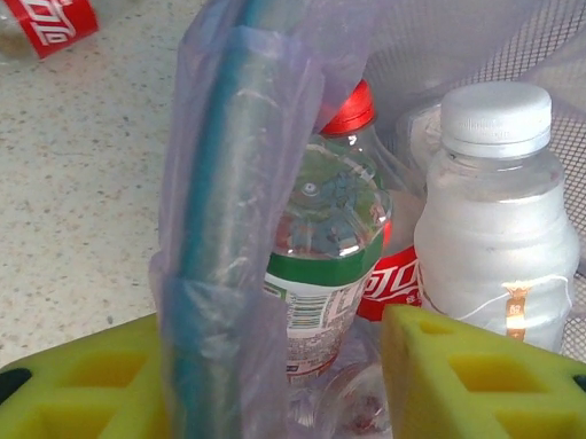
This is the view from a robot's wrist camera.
**Along the gripper's forward direction, how far do the fingertips have left to the white-capped bottle at column 497, row 221?
(A) 4 centimeters (B) 7 centimeters (C) 15 centimeters**
B

**Along the gripper's forward direction, how far do the fingertips have left to the green-labelled bottle at column 328, row 243?
(A) 6 centimeters (B) 12 centimeters**
A

**Where does the white-capped bottle at column 497, row 221 sit, left or right, with respect to the gripper?
(A) left (B) right**
B

**how far left-right is the green-labelled bottle at column 328, row 243 relative to the hand**
1 centimeter to the right

